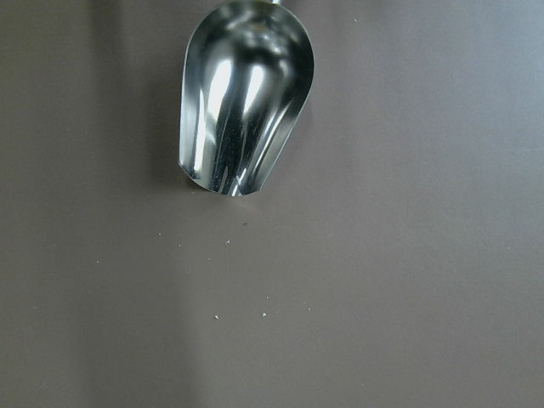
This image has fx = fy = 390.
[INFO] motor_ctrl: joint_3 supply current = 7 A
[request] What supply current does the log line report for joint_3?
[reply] The log line reports a supply current of 7 A for joint_3.
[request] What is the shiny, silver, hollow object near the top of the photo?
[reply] A metal scoop
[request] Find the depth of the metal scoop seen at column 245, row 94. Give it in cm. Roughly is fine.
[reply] The camera is 31 cm from the metal scoop seen at column 245, row 94.
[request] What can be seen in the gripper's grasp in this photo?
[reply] No gripper fingers are visible, so it isn't possible to tell whether it is holding anything.
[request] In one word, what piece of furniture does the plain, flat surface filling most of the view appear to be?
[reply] Table
